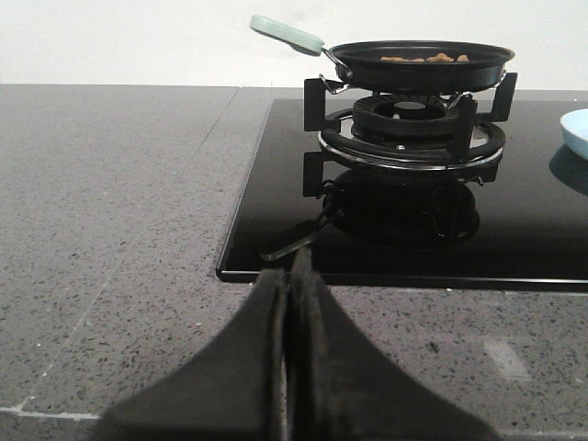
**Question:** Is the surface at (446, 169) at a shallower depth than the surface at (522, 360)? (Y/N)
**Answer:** N

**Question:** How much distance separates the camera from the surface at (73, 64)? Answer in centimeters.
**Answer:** 70.8 cm

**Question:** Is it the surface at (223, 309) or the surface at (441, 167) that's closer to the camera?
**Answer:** the surface at (223, 309)

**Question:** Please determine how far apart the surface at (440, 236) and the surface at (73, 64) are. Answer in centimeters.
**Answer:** 65.1 cm

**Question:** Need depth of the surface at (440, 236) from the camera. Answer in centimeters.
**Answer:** 28.7 cm

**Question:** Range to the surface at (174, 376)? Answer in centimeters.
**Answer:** 6.9 cm

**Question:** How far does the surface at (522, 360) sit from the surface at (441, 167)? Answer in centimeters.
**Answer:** 20.4 cm

